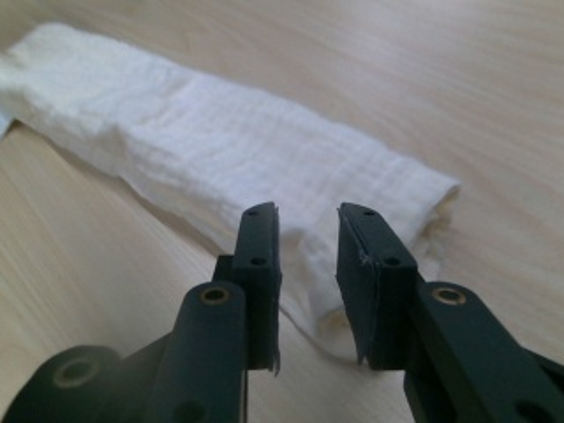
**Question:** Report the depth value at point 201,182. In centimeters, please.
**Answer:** 15.0

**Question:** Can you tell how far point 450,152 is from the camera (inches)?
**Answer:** 6.8

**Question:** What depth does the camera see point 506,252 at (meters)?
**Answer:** 0.143

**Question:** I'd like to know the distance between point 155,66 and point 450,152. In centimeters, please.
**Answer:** 15.5

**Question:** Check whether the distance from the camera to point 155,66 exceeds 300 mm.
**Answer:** no

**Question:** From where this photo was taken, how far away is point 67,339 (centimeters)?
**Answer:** 14.6

